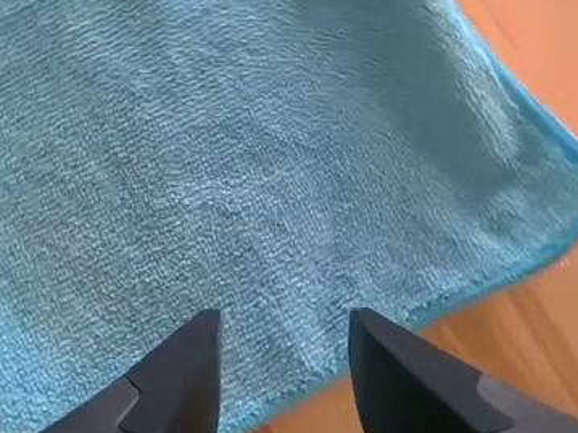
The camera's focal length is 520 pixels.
| estimated 3D distance, point (279, 387) to point (39, 136) | 10.7cm |
| point (475, 44) distance from lens | 17.6cm |
| point (575, 148) camera distance | 17.2cm |
| point (464, 177) depth value | 17.2cm |
